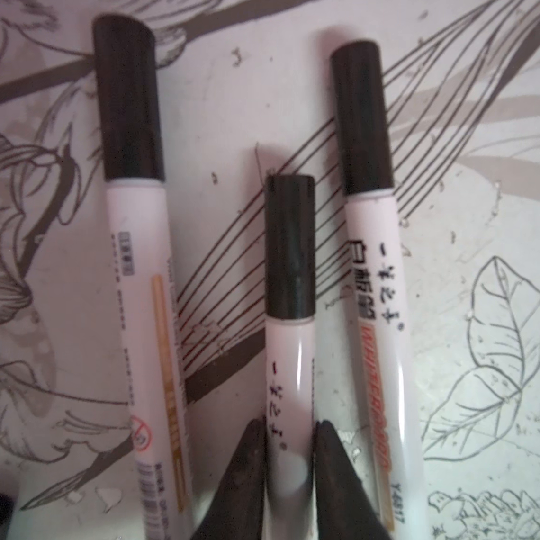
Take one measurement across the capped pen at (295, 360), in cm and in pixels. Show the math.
Real span: about 1.3 cm
Edge pixels: (266, 360), (314, 360)
Apparent span = 314 - 266 = 48 px
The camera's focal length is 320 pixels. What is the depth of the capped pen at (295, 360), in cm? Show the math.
Depth = focal length * real span / apparent span = 320 * 1.3 / 48 = 8.7 cm
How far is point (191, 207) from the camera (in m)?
0.088
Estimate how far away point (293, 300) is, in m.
0.082
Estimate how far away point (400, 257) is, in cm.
8.6
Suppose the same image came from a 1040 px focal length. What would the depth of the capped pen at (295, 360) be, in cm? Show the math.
Depth = focal length * real span / apparent span = 1040 * 1.3 / 48 = 28.2 cm
